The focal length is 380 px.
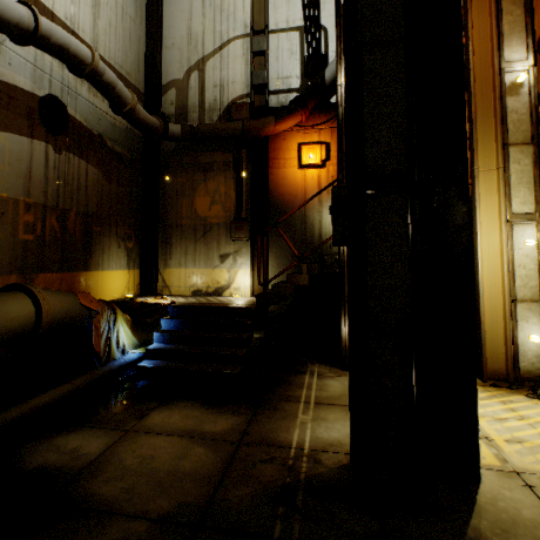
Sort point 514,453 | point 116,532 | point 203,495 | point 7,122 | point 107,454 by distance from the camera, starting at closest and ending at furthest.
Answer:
point 116,532 → point 203,495 → point 107,454 → point 514,453 → point 7,122

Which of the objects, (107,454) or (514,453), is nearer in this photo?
(107,454)

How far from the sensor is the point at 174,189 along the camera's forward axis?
36.6 feet

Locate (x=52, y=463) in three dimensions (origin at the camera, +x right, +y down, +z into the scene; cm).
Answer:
(-241, 209, 422)

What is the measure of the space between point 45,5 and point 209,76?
192 inches

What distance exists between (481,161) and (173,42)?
31.2 ft

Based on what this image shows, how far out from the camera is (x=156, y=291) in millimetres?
11247

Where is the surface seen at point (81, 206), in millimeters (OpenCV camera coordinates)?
(-4379, -1502, 8342)

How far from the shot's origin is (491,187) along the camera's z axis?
739 centimetres

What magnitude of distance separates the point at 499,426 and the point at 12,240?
822 cm

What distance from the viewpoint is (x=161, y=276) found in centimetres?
1129

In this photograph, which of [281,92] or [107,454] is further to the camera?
[281,92]

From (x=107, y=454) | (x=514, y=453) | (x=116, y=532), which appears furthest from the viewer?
(x=514, y=453)

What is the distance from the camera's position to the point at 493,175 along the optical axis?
7.38 meters

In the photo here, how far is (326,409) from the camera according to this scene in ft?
19.5

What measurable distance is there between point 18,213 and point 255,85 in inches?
283

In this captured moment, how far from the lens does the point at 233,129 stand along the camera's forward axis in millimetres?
10033

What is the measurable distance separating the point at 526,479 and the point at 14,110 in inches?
358

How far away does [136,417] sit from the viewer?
5465 millimetres

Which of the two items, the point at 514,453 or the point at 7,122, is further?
the point at 7,122

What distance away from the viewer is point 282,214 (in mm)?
10677

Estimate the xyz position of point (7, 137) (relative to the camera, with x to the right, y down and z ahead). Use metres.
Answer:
(-4.69, -2.37, 6.24)

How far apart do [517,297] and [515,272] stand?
1.52ft
